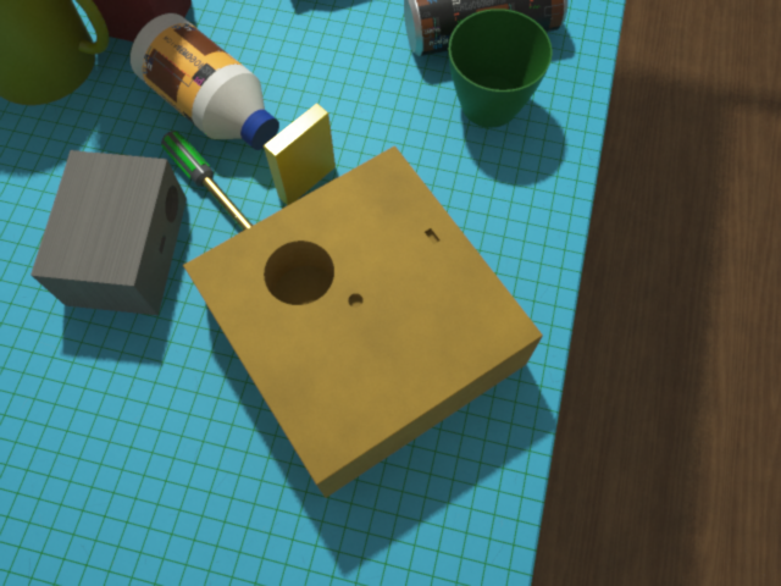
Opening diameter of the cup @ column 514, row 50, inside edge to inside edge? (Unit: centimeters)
7.8
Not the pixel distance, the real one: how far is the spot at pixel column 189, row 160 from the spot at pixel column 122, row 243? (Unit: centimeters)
10.6
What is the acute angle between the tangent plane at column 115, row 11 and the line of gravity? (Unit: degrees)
0
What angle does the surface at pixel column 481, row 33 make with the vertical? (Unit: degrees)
11
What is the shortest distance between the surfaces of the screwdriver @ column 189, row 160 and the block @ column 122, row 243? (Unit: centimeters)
1.1
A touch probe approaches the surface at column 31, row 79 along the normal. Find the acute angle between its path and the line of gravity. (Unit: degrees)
89
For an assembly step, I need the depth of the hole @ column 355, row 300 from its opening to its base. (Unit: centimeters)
0.6
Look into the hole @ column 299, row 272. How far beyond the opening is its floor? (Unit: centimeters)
4.3
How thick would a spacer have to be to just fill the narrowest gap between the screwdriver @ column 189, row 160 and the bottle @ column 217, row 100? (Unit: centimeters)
1.4
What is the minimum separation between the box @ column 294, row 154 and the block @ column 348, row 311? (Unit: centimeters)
3.4
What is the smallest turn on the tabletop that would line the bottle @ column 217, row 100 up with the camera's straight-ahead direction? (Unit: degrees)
47
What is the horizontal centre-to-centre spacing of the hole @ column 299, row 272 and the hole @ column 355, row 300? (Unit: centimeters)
4.4
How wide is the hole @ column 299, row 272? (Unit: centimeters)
4.9
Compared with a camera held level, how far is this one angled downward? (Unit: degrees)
68
